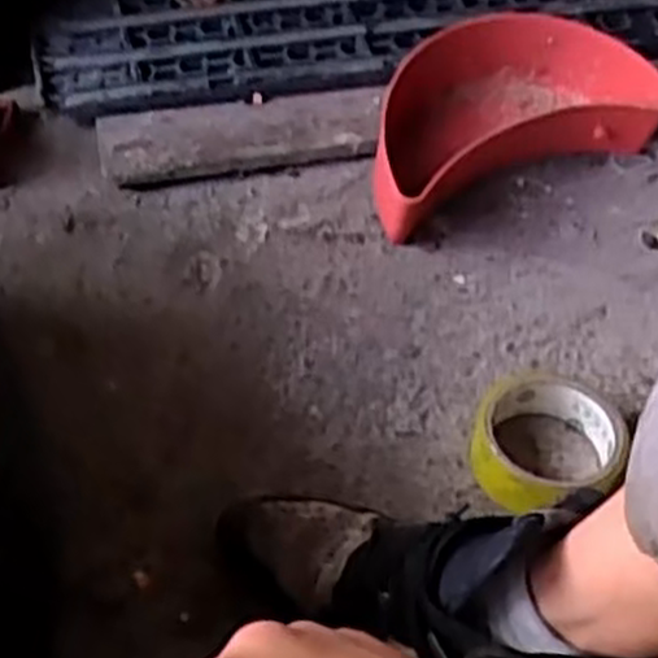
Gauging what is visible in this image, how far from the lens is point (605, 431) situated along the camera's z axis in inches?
27.32

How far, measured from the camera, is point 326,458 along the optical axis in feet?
2.290

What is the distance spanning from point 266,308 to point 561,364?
226 millimetres

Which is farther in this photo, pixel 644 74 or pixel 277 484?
pixel 644 74

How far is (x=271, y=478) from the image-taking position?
0.692 m

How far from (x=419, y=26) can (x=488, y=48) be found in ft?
0.339

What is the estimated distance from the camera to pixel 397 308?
792 millimetres

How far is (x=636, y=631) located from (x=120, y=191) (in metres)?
0.545

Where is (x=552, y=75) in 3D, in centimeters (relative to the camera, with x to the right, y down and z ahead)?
(19.0, -21.6, 87.9)

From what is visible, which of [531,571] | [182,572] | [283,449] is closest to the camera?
[531,571]

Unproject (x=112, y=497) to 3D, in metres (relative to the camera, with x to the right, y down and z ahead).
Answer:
(-0.149, 0.116, 0.679)

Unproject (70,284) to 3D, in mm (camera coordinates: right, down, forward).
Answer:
(-203, -35, 778)

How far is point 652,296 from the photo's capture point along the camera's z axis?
0.809 meters

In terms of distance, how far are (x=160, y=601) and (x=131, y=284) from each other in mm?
267

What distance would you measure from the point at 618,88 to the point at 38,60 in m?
0.505

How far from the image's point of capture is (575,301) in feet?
2.631

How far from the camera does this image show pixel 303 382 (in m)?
0.738

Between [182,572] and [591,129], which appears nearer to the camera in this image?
[182,572]

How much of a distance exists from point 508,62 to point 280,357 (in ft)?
1.089

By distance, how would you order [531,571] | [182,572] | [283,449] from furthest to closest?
[283,449] → [182,572] → [531,571]

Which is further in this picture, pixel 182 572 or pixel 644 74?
pixel 644 74

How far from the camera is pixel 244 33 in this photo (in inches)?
36.14

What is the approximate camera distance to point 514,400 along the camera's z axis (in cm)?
71.5
